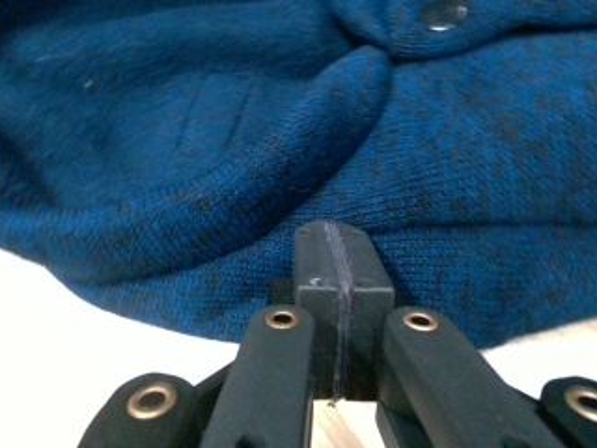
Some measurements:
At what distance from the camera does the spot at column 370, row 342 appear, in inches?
3.1 inches
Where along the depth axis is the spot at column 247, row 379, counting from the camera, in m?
0.058 meters
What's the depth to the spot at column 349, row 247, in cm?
9.3 centimeters
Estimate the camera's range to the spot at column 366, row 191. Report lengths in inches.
4.4 inches
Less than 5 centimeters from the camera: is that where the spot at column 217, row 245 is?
no
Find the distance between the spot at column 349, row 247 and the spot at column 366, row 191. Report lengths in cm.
2.5 centimeters
